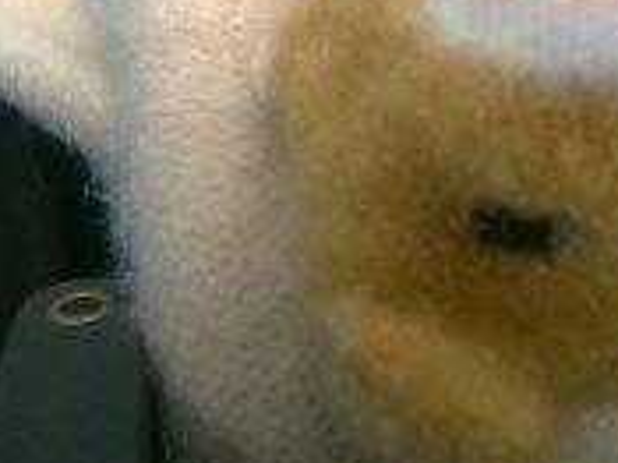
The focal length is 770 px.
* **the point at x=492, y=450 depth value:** 6.1 cm.
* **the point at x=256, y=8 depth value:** 7.4 cm.
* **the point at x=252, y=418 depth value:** 6.9 cm.
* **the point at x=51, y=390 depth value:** 6.8 cm.
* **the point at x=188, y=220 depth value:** 7.2 cm.
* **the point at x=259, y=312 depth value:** 7.0 cm.
